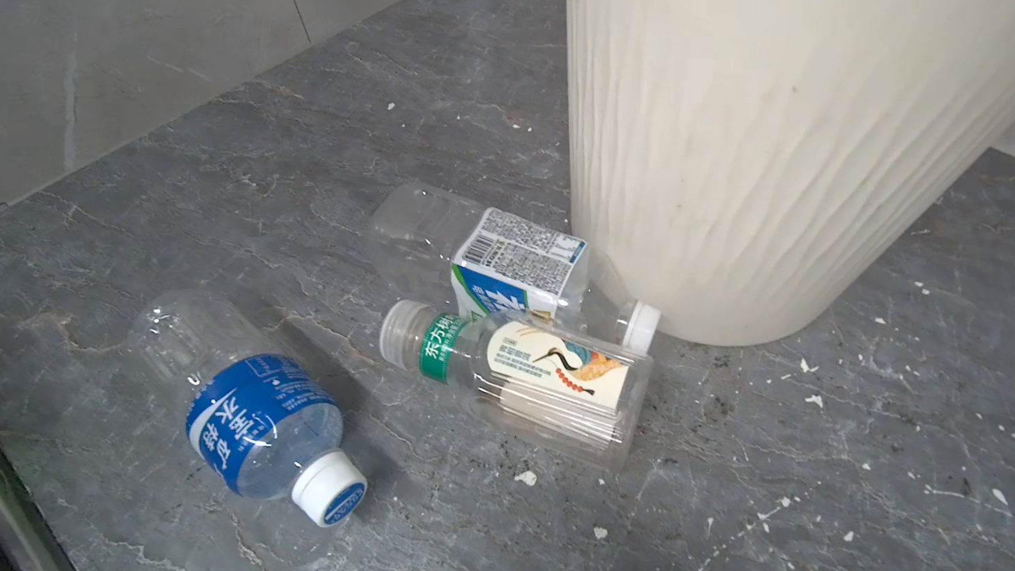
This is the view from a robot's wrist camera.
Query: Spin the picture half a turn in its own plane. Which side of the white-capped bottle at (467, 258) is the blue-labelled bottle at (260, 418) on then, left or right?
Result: right
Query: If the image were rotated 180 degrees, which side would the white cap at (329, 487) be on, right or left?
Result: right
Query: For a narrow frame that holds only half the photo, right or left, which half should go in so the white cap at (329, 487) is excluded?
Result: right
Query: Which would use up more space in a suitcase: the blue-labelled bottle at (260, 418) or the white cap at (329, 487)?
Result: the blue-labelled bottle
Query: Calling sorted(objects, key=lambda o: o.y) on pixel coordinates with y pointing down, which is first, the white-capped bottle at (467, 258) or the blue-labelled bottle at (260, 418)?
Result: the white-capped bottle
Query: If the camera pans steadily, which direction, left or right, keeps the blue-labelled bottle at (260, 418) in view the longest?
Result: left
